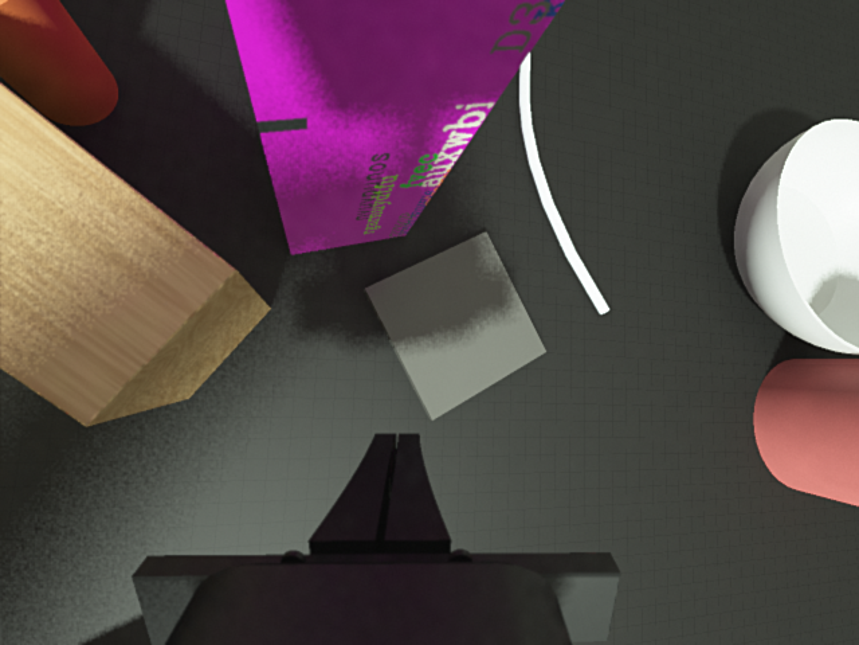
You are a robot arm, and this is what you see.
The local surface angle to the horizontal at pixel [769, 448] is 90°.
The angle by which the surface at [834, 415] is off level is 90°.
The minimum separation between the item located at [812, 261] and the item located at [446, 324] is 141 millimeters.
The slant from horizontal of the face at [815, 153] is 60°.
